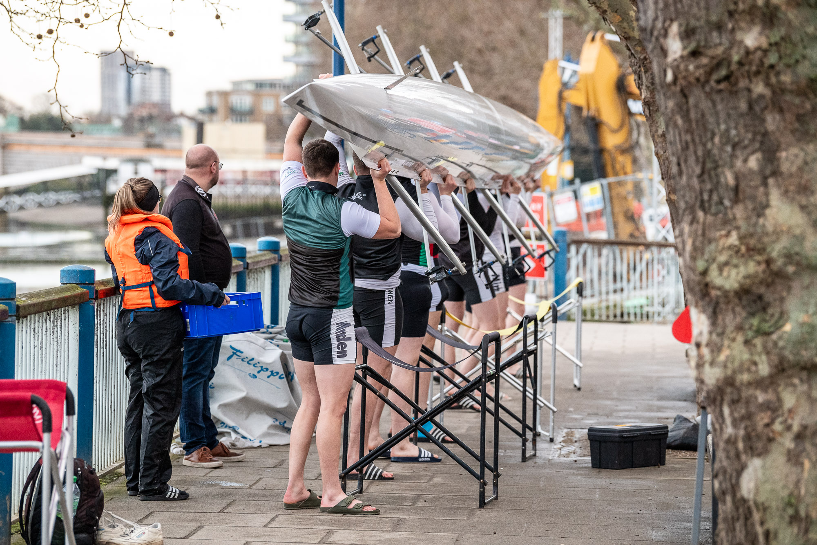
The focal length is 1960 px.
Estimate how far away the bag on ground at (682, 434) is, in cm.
1385.9
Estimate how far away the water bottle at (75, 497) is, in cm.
859.4
